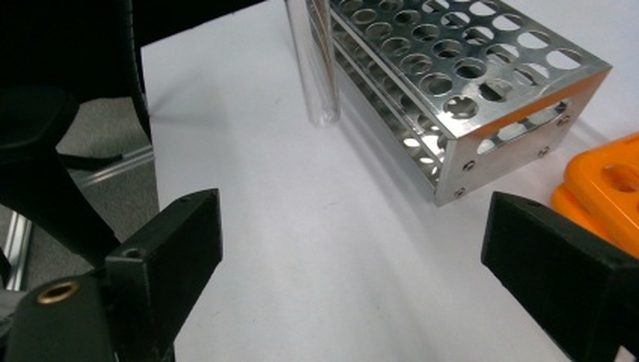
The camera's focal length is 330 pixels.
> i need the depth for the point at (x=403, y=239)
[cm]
22.4 cm
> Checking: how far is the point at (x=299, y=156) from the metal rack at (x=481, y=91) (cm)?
14.8 cm
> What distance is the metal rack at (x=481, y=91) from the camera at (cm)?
18.9 cm
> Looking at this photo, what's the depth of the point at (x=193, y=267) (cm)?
8.3 cm
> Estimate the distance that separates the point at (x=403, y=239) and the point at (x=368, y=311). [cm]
5.4 cm
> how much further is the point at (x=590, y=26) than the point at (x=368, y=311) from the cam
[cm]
10.3 cm
